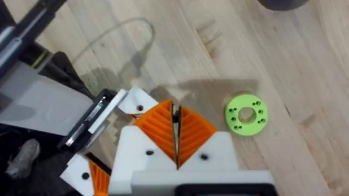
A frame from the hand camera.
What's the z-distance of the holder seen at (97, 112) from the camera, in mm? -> 258 millimetres
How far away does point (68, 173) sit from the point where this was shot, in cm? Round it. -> 27 centimetres
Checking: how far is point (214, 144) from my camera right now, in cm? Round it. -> 14 centimetres
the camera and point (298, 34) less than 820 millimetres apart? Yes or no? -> yes
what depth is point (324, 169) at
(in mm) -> 432 millimetres
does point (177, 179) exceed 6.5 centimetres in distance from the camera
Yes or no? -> yes
